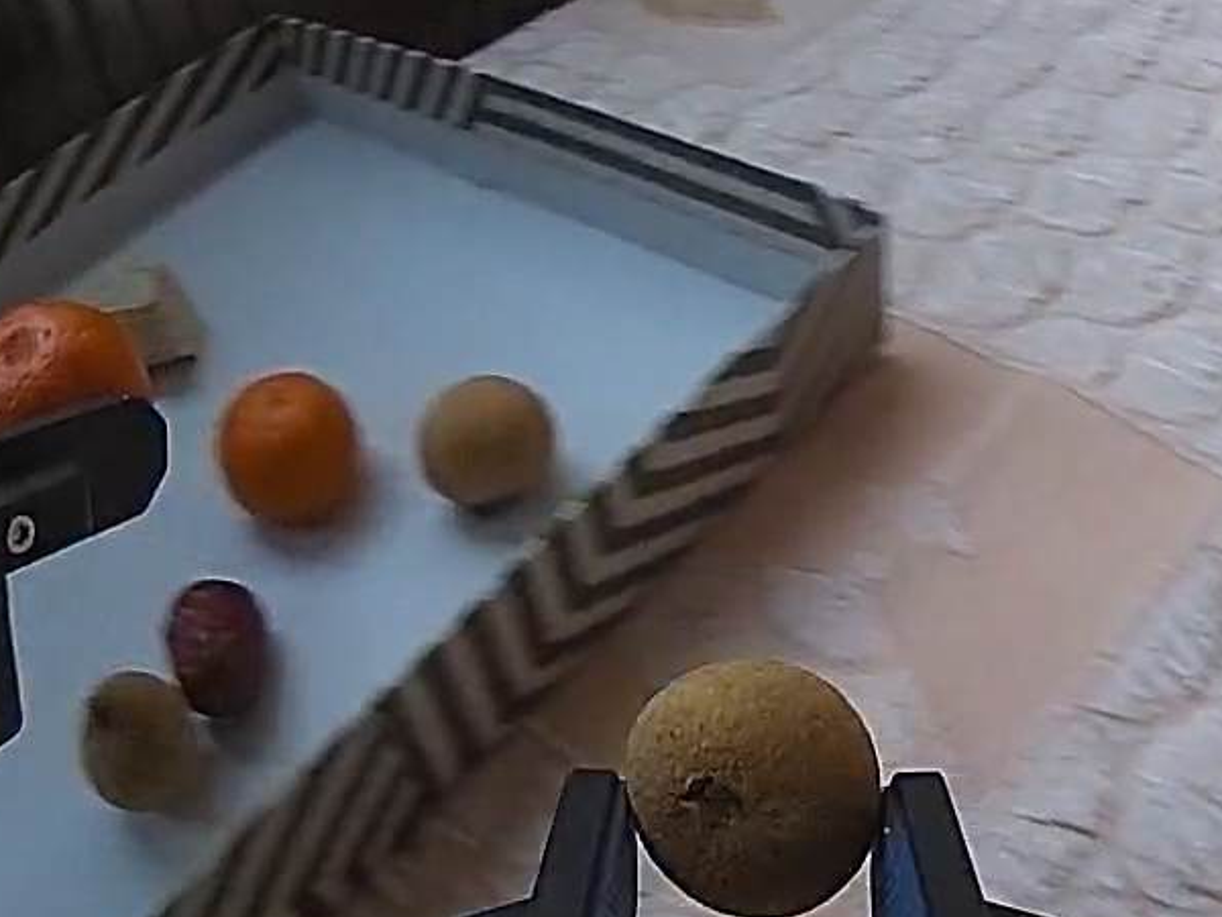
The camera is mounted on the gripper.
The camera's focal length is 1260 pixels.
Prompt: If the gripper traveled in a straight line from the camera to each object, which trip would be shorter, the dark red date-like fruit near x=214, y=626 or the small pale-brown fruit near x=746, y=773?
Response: the small pale-brown fruit

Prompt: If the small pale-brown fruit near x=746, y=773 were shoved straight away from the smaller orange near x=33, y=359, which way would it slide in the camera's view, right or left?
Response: right

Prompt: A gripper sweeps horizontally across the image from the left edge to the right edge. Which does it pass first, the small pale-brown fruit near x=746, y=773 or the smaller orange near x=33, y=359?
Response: the smaller orange

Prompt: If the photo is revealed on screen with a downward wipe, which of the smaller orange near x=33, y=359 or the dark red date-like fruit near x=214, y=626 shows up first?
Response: the smaller orange

